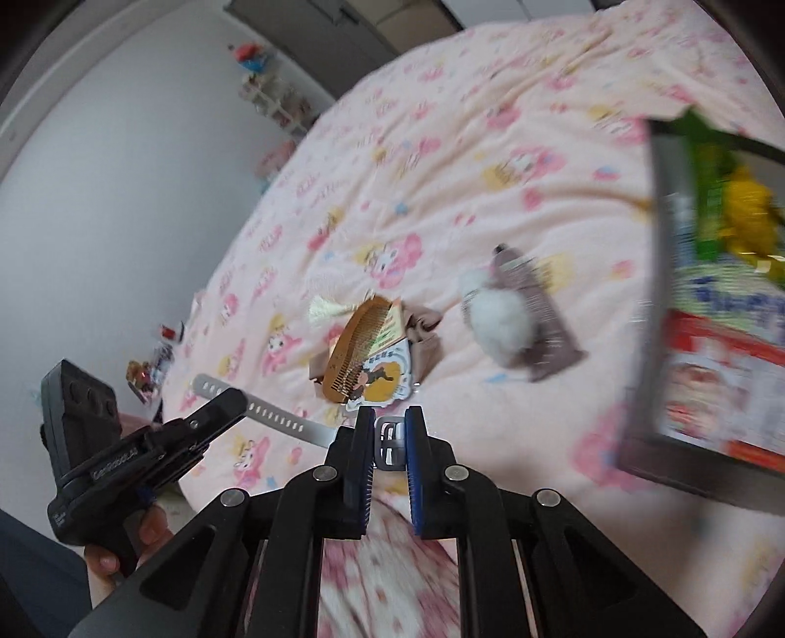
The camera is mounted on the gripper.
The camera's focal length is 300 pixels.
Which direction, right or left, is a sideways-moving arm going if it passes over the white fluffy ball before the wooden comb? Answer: Left
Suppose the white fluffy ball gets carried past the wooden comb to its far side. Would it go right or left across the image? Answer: Left
